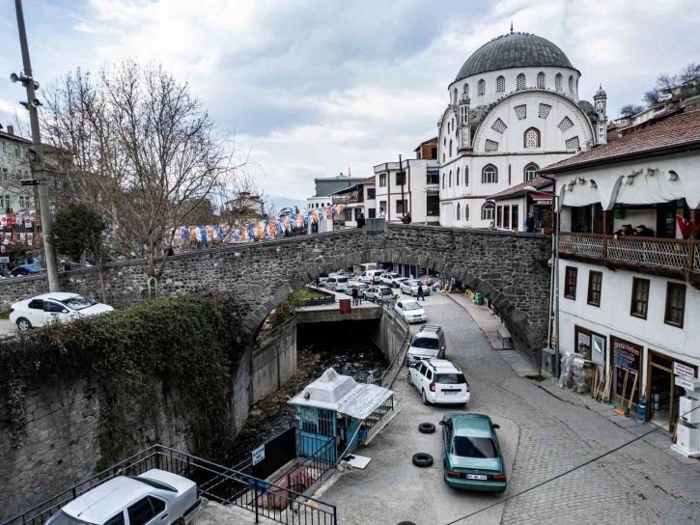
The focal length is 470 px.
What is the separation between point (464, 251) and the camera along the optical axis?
2092 centimetres

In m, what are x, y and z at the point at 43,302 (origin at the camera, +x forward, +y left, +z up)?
(15.78, 10.29, -1.35)

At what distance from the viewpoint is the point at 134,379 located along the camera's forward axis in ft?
44.4

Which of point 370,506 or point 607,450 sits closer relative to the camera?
point 370,506

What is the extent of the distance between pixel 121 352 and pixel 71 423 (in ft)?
6.75

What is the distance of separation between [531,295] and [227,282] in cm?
1336

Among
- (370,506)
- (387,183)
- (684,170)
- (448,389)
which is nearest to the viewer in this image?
(370,506)

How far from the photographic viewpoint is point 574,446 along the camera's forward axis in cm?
1377

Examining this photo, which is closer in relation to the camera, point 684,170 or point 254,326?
point 684,170

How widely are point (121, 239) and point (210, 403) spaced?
11.6 m

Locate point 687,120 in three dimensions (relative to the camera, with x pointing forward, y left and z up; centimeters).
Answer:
(1600, -1154, 486)

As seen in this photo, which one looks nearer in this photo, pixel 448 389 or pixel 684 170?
pixel 684 170

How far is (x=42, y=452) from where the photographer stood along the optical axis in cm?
1137

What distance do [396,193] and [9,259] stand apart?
123ft

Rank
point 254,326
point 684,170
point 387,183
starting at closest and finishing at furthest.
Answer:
point 684,170
point 254,326
point 387,183

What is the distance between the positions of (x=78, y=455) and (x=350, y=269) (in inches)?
2068

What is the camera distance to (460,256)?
68.8 ft

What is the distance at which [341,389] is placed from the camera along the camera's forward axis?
1389 centimetres

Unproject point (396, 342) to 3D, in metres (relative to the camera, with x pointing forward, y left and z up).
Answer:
(30.62, -3.03, -5.20)

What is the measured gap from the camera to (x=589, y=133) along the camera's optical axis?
40.4 m

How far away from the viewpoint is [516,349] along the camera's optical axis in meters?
25.1

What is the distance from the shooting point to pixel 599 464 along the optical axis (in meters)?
12.7

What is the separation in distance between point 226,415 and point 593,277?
14950mm
